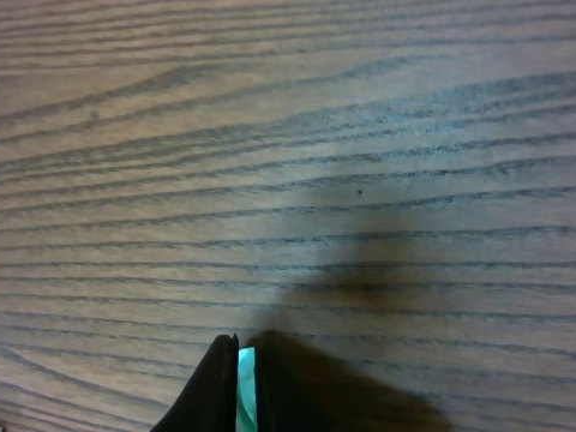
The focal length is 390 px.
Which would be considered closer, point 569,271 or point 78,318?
point 569,271

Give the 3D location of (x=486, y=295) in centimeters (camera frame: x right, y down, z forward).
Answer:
(6.0, 2.4, 12.4)

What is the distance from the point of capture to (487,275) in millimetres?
124

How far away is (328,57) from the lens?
134mm

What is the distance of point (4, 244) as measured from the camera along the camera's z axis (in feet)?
0.52

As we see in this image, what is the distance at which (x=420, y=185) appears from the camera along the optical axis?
12.8 centimetres

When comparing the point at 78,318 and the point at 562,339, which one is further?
the point at 78,318

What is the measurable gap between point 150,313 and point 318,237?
70mm

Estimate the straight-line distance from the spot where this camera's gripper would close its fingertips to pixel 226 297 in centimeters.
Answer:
4.7

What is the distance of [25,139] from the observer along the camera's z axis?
0.16 m

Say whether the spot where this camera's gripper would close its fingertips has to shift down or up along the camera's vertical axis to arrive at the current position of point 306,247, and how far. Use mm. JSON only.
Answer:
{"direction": "up", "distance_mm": 24}

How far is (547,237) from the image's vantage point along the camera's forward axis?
12.2 centimetres

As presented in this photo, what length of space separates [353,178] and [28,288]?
0.463ft

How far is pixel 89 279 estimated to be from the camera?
0.15 metres

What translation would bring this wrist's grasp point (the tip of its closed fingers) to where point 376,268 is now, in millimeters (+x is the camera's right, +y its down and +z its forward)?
(38, -17, 36)

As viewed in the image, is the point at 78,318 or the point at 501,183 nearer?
the point at 501,183

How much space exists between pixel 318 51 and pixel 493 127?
61 millimetres

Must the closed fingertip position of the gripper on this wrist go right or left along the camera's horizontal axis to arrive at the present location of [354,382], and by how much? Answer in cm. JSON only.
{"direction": "right", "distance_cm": 3.1}

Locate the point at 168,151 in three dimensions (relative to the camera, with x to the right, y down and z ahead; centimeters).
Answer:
(-4.6, -2.4, 14.5)

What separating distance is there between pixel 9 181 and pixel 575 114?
0.21m

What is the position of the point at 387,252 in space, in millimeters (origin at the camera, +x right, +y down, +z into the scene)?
(32, 12, 130)

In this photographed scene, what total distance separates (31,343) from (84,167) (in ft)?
0.26

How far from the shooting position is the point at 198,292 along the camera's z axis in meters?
0.14

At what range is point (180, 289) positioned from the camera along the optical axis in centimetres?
14.2

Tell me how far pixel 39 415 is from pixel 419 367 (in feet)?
0.50
